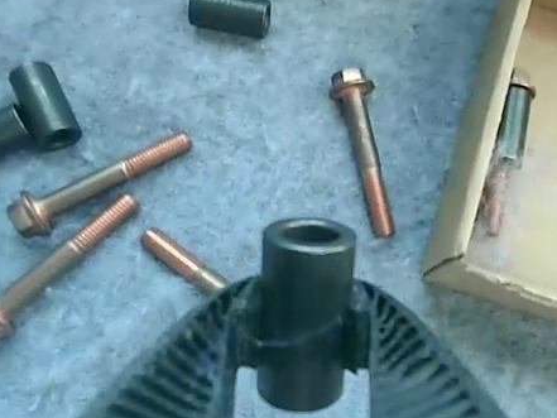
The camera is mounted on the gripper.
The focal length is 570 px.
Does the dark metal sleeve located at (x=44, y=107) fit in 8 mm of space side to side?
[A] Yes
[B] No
B
